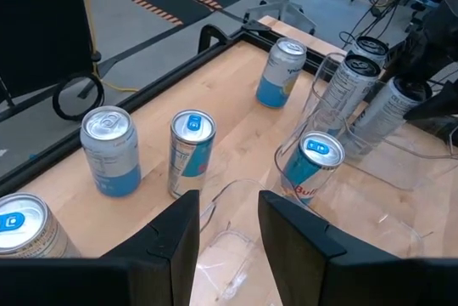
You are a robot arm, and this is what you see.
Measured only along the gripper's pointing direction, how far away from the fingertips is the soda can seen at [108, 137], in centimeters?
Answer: 19.5 cm
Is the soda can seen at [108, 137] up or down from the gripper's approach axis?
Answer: Down
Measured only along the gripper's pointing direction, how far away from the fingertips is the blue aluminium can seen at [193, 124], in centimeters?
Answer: 21.4 cm
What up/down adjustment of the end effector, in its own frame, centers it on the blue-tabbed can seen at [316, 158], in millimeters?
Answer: Down: 52 mm
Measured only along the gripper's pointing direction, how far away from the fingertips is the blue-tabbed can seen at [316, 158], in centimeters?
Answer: 18.9 cm
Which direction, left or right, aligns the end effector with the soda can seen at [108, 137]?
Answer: Left
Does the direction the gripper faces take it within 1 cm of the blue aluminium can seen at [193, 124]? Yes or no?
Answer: No
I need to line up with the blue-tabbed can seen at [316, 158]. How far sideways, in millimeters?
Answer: Right: 109 mm
